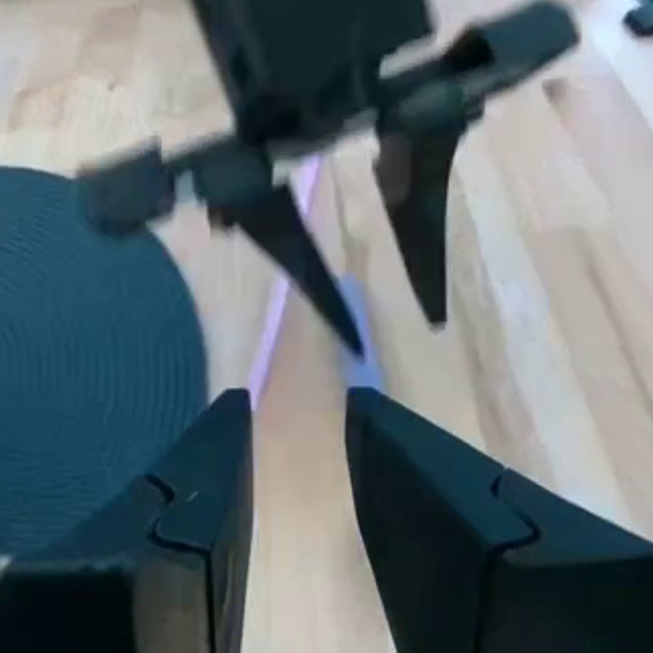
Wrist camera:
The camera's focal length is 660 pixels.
remaining stroke from the gripper tips to the pink stick at pixel column 269, row 350 = 20 cm
